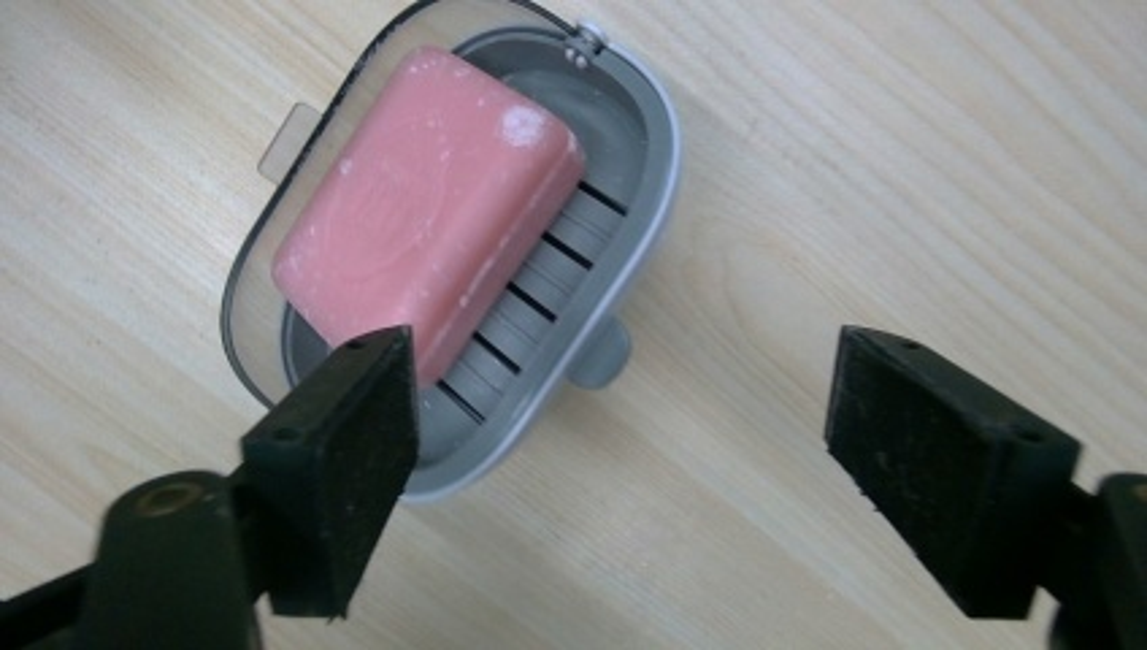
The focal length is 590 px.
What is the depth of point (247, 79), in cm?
19.0
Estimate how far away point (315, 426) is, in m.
0.067
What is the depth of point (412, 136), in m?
0.156
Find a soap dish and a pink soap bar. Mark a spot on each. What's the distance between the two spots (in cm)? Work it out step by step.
Soap dish: pixel (550, 337), depth: about 16.3 cm
Pink soap bar: pixel (453, 180), depth: about 15.3 cm
Offset across the image: about 4.8 cm
Depth offset = 16.3 - 15.3 = 1.0 cm
Distance = sqrt(offset across the image^2 + depth offset^2) = sqrt(4.8^2 + 1.0^2) = 4.9 cm
